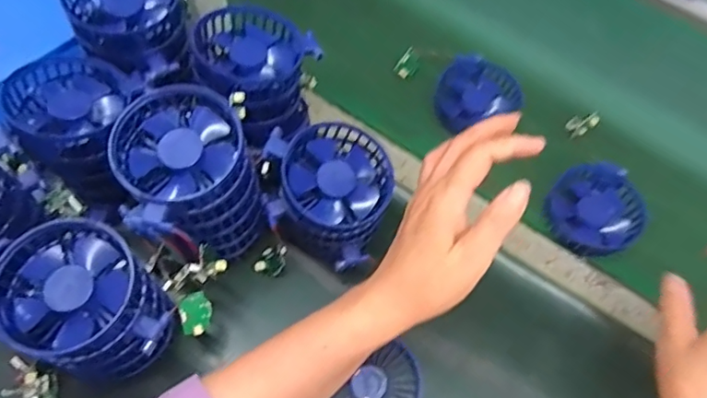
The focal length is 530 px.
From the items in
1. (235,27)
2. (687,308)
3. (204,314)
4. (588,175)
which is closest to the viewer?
(687,308)

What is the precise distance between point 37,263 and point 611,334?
0.462m

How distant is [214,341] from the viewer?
474 mm

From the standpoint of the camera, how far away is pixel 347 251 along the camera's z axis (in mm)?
447

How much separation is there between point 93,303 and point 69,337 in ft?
0.090

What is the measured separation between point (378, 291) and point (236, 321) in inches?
7.90

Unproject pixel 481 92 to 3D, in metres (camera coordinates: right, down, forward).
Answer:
(0.138, -0.113, 0.573)

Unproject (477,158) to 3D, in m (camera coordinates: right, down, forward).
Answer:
(0.080, -0.026, 0.340)

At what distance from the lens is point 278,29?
473 millimetres

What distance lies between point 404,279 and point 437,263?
0.075 feet

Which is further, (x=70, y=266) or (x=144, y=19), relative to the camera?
(x=144, y=19)

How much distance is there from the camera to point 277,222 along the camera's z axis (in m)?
0.440

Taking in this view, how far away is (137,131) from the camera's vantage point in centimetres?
39.4

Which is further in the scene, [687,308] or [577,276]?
[577,276]

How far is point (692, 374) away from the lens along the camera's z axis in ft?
1.105

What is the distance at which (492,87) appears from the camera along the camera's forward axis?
0.579 m

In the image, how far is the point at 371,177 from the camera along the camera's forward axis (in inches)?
17.43

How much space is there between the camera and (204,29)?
453 mm

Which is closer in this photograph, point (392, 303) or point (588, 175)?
point (392, 303)

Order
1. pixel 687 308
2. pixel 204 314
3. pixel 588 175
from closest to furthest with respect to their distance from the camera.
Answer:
pixel 687 308 < pixel 204 314 < pixel 588 175

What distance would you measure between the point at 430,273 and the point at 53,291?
0.249m

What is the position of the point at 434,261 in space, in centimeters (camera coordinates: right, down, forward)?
(5.0, 3.9, 32.2)

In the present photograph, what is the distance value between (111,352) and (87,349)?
0.019 m
